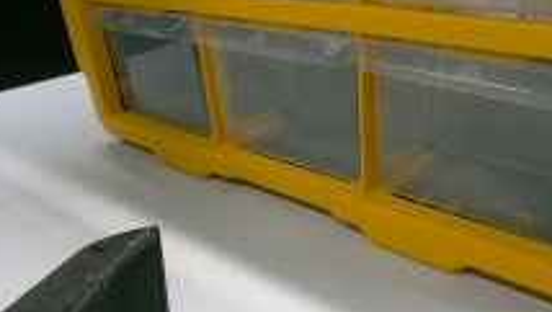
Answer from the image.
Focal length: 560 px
How far is the spot at 225,60 from where the picture was taken, in centimetres? Number only.
Answer:
34.8
How far is the spot at 233,37 from where the picture was taken, in centimetres? Number only.
Answer:
31.7
How far is the spot at 130,282 from where the picture was taken, in centimetres? Number only.
Answer:
8.7
How far is the spot at 1,34 from where the picture was taken, in centimetres? Number only.
Answer:
132.0
How far is the spot at 241,251 from where the picture was taken, in centimetres? Number only.
Answer:
30.0
How far is the spot at 313,99 from where the picture was taken, in centimetres? Number only.
Answer:
31.0
What distance is the spot at 174,189 from the camera at, in centimetres? Number only.
Answer:
37.7
Measure how far the spot at 313,99 and the spot at 225,60 are from each other. In centimetres, please. Number only.
Answer:
6.8
